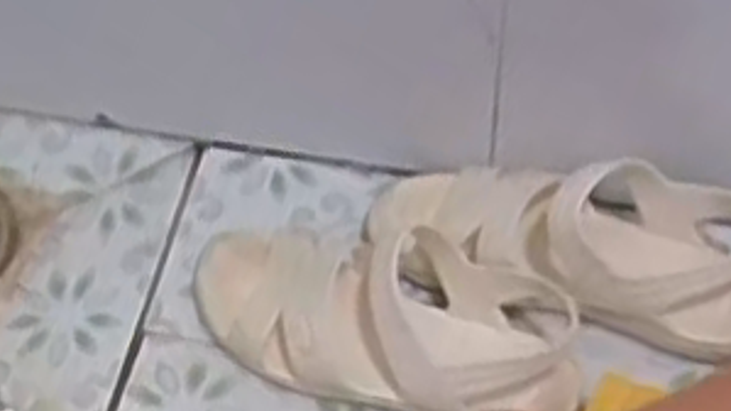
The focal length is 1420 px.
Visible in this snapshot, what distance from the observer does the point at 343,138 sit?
3.198 ft

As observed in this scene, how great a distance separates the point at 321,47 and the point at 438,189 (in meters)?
0.12

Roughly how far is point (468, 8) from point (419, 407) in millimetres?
237

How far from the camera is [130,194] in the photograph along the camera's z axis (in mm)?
983

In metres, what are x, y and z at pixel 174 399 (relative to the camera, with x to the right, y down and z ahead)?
(-0.118, 0.120, 0.865)

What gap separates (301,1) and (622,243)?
257 millimetres

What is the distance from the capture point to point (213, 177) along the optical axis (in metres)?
0.99

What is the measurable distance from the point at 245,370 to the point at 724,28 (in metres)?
0.35

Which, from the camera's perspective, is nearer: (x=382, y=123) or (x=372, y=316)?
(x=372, y=316)

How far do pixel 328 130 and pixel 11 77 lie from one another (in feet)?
0.79

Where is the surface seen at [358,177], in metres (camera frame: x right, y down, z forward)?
(-0.005, -0.019, 0.981)

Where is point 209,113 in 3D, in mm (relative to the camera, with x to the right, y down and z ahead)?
(-111, -65, 996)

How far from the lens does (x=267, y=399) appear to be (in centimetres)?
85.8

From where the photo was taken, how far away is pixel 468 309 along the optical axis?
876 millimetres

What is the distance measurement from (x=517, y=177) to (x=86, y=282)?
29.0 cm

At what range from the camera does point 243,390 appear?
865 mm

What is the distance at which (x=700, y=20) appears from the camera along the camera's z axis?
0.81 metres

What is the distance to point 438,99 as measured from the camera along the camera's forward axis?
2.991 ft

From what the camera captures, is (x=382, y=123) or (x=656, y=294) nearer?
(x=656, y=294)

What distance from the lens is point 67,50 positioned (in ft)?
3.23
